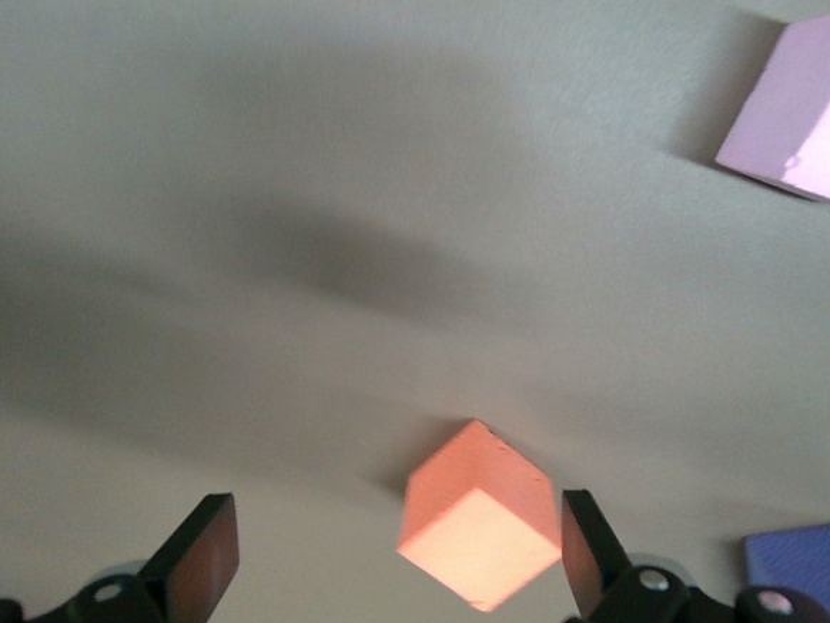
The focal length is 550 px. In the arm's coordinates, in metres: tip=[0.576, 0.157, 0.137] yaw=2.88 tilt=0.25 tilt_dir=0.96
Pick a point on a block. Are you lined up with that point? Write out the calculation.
Block: at (479, 525)
Where the gripper would land: (436, 319)
Error right in the image ≈ 0.025 m
Error up in the image ≈ -0.085 m
Image right, in the arm's axes = (cos(yaw), sin(yaw)) = (cos(2.88), sin(2.88)) = (-0.966, 0.259)
Image up, in the arm's axes = (-sin(yaw), cos(yaw)) = (-0.259, -0.966)
Move = error right × image right + error up × image up = 0.025 × (-0.966, 0.259) + (-0.085) × (-0.259, -0.966) = (-0.002, 0.089) m
New position = tip + move = (0.576, 0.157) + (-0.002, 0.089) = (0.574, 0.246) m
Distance to move = √((-0.002)² + 0.089²) = 0.089 m
Lined up (within 0.02 m)? 0.089 ≥ 0.02, so no
